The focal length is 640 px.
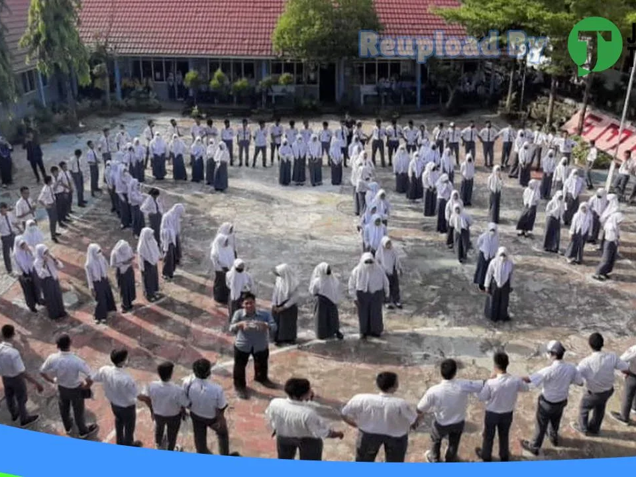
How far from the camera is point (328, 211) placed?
42.8 ft

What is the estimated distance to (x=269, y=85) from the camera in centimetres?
2168

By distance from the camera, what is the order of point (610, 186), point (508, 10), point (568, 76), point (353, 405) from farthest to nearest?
point (568, 76) → point (508, 10) → point (610, 186) → point (353, 405)

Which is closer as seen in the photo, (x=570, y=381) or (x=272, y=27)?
(x=570, y=381)

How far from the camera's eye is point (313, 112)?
850 inches

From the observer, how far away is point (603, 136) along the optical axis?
1712 centimetres

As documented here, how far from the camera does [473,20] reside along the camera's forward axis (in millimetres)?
18242

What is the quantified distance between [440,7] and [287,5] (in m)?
5.32

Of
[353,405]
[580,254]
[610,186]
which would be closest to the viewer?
[353,405]

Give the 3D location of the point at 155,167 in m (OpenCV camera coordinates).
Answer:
(-3.72, -1.63, 14.67)

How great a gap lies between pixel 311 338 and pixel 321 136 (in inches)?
312

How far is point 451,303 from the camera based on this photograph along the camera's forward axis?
9.45 meters

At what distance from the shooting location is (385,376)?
5194mm

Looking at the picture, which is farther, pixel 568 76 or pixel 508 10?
pixel 568 76

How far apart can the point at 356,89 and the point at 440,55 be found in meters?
3.11

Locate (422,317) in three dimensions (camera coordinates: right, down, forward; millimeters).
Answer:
(1475, 1109, 9078)

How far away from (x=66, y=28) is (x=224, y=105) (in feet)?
20.1

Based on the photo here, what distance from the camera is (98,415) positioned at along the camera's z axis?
22.9 ft

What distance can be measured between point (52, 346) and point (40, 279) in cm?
102

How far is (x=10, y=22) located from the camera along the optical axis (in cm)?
2093

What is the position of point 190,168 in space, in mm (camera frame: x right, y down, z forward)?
(-3156, -1730, 15859)

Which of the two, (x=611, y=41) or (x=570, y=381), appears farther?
(x=611, y=41)

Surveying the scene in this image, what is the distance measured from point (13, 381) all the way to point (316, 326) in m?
3.67
